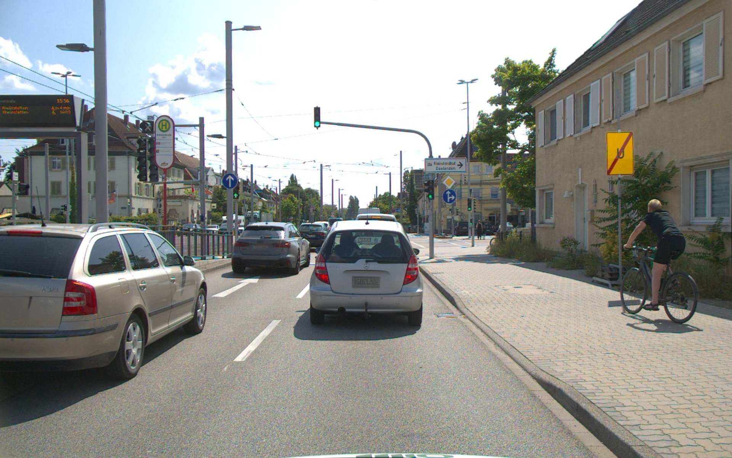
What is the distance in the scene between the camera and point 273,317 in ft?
32.8

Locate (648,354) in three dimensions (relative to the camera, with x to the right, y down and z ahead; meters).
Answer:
(3.10, 1.38, 6.89)

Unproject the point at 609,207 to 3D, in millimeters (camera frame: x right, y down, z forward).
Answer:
(7056, -508, 18263)

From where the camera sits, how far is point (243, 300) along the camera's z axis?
39.4 feet

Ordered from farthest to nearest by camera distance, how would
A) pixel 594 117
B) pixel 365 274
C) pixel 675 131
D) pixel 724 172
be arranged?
pixel 594 117
pixel 675 131
pixel 724 172
pixel 365 274

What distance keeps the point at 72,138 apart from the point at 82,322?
8.28 m

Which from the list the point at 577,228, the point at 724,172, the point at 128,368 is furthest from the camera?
the point at 577,228

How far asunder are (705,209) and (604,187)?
4716mm

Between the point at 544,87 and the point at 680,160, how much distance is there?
1127cm

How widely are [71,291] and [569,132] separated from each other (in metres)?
19.2

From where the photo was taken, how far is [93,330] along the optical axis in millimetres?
5076

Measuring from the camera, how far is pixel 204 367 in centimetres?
656

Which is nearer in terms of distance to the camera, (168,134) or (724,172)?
(724,172)

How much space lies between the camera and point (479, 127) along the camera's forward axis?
28282mm

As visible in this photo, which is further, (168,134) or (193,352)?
(168,134)

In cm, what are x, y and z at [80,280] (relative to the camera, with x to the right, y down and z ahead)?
(-245, 44, 518)

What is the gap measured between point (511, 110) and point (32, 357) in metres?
27.7

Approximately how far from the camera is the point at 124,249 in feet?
19.9

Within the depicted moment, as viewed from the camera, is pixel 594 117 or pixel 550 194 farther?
pixel 550 194

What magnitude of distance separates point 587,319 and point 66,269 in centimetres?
736

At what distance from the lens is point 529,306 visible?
11.2 metres

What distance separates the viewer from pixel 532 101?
24.6m

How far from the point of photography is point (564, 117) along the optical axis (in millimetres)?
21907
